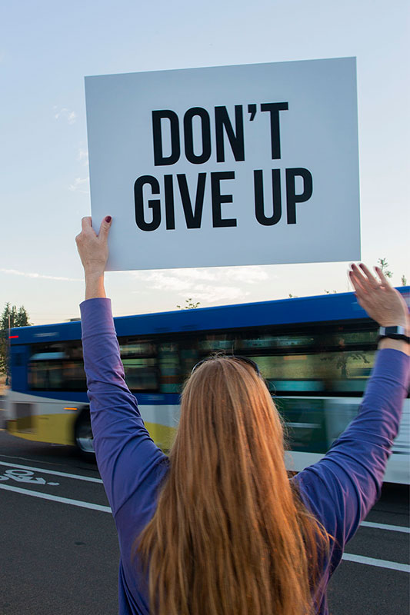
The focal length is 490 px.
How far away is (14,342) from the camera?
34.5 feet

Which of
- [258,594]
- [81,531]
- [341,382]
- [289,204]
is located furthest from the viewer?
[341,382]

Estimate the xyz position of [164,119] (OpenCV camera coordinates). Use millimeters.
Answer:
(-122, -564, 1475)

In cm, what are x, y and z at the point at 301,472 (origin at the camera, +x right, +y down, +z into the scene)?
(21, 36, 106)

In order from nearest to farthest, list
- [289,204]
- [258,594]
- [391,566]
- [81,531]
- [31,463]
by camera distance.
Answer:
[258,594] → [289,204] → [391,566] → [81,531] → [31,463]

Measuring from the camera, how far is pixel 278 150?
56.8 inches

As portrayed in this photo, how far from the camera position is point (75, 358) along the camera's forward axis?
9.60 m

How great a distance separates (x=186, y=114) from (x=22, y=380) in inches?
391

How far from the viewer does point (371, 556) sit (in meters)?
4.96

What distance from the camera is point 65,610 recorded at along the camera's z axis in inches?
153

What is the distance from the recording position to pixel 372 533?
18.5 ft

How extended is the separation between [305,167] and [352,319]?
5.62 metres

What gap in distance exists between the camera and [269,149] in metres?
1.45

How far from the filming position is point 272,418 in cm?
102

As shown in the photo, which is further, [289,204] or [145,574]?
[289,204]

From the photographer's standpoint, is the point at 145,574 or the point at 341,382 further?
the point at 341,382

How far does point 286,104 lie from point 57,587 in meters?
4.41

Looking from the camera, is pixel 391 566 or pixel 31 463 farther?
pixel 31 463

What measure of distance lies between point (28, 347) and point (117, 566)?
6.42m

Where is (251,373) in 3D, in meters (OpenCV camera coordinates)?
(0.10, 0.14, 1.05)

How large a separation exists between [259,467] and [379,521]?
5.99 metres

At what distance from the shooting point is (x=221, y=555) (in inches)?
35.3

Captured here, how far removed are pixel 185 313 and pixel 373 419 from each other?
23.4ft
